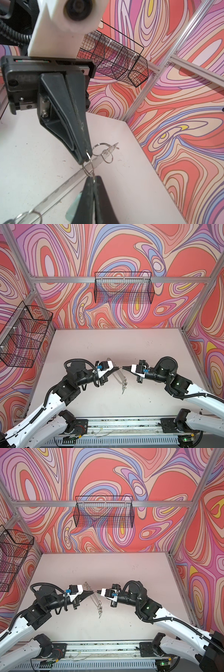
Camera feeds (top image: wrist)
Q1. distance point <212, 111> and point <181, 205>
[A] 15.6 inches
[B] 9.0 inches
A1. A

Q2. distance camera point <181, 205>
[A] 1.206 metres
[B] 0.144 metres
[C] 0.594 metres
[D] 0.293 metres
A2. C

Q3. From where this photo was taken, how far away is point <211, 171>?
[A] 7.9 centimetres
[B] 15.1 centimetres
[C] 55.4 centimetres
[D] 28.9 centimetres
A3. C

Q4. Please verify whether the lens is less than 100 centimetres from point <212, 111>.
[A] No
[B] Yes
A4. B

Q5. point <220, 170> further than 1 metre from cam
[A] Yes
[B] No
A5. B

